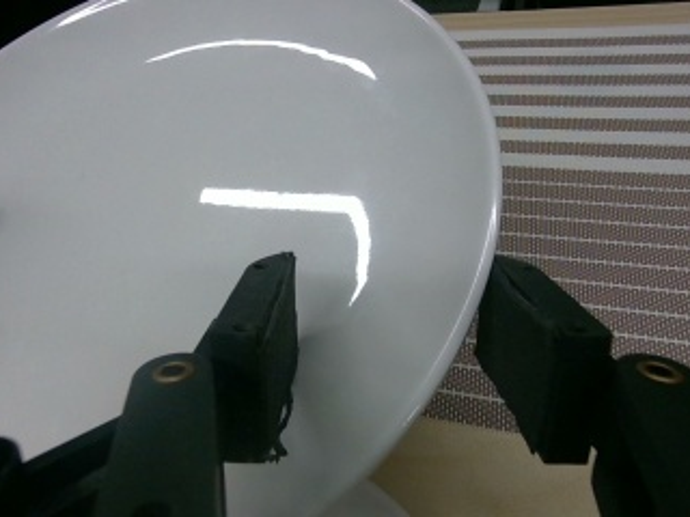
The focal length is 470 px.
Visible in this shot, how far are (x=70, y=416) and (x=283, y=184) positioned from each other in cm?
8.4

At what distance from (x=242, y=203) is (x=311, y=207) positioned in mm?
25

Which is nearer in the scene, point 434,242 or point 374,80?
point 434,242

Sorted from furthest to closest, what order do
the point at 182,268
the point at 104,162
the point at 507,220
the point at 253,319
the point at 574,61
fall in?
the point at 574,61 > the point at 507,220 > the point at 104,162 > the point at 182,268 > the point at 253,319

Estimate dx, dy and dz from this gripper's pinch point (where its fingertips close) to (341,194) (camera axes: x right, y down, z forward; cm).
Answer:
(-1.1, -2.5, 2.1)

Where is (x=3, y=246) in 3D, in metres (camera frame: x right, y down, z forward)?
(-0.109, -0.004, 0.150)

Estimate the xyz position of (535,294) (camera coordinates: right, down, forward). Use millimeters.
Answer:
(33, 6, 80)

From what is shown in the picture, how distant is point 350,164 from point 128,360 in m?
0.08

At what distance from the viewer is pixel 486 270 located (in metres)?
0.09

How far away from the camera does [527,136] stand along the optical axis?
28.2 cm

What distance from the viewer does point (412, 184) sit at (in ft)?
0.38

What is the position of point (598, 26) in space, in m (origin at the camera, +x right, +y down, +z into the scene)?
(0.184, -0.168, 0.336)

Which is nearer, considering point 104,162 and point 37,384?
point 37,384

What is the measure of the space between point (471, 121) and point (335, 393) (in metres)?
0.07

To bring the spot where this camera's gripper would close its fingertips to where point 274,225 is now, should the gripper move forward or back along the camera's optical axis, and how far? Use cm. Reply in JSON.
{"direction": "forward", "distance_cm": 2.5}

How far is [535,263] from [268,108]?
0.15 metres

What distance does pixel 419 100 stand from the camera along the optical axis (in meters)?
0.13

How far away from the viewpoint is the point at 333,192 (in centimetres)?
13.6

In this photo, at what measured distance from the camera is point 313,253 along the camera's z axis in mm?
124

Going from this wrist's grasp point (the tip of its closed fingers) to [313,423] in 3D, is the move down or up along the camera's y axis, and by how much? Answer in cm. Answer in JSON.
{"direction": "down", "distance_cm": 2.4}

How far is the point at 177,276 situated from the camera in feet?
0.44

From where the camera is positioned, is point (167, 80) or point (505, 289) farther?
point (167, 80)

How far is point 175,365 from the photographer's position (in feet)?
0.23

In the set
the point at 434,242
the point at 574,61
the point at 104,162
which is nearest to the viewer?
the point at 434,242

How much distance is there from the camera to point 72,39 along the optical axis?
18.0 cm

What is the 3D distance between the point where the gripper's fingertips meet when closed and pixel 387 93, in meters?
0.06

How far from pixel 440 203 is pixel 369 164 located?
0.03 metres
